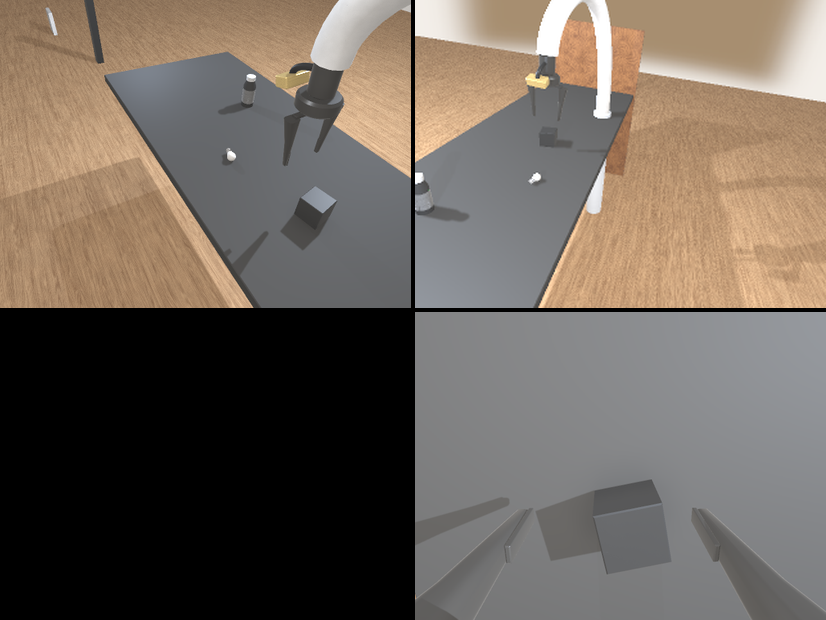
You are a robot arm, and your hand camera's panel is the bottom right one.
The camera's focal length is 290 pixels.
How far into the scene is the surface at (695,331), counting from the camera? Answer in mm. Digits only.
256
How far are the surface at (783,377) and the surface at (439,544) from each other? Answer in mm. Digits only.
380
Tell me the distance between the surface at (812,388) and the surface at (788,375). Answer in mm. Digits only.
29
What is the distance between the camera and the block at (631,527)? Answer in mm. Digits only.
244
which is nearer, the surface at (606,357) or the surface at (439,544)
surface at (606,357)
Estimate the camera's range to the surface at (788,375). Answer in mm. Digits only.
271
